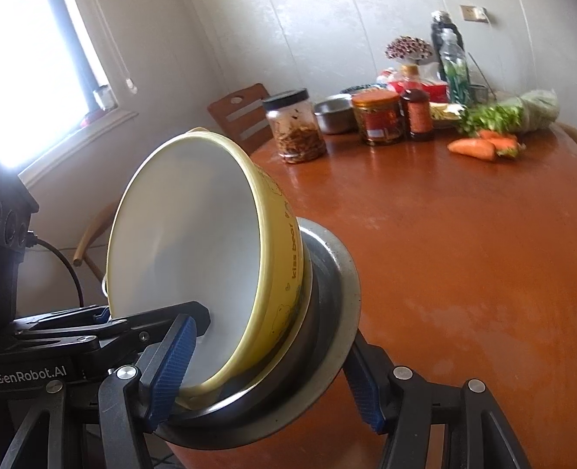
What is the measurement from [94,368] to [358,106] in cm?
54.2

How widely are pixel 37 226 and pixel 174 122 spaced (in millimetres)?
803

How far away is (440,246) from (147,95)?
1.28m

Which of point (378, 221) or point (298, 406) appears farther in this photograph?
point (378, 221)

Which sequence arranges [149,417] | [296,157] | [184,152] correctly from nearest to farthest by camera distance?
[149,417], [184,152], [296,157]

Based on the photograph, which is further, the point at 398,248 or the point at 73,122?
the point at 73,122

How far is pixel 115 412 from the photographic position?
0.156ft

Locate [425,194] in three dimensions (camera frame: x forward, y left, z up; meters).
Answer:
(0.325, -0.185, 0.055)

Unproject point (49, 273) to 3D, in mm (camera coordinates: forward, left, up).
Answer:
(698, 897, -133)

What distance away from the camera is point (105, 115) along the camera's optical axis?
0.85m

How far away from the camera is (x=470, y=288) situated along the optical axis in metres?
0.20

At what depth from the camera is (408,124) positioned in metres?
0.46

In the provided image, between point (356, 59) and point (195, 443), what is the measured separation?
135.4 centimetres

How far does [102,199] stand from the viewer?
0.90m

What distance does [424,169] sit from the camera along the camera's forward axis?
0.38 meters

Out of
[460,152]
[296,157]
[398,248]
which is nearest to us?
[398,248]

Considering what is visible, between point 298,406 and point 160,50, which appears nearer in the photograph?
point 298,406

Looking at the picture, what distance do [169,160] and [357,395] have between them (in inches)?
5.27

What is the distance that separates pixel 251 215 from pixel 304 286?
46 millimetres

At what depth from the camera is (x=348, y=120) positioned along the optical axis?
57.2 centimetres

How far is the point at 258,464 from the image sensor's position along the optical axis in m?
0.13

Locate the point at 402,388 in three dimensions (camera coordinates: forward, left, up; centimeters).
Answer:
(6.5, -3.5, -4.5)

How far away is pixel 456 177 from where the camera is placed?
33.5 centimetres
